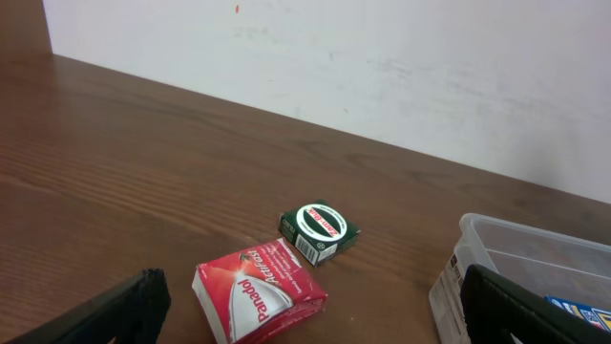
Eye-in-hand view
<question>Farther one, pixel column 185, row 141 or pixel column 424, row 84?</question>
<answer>Pixel column 424, row 84 lies farther out.</answer>
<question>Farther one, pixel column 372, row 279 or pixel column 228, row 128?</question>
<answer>Pixel column 228, row 128 lies farther out.</answer>
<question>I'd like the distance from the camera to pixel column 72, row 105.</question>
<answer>About 17.9 in from the camera.</answer>
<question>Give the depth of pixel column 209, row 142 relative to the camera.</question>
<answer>Somewhere near 18.3 in.</answer>
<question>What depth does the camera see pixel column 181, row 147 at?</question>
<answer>That's 17.1 in.</answer>
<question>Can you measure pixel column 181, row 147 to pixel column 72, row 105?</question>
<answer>It's about 7.3 in.</answer>
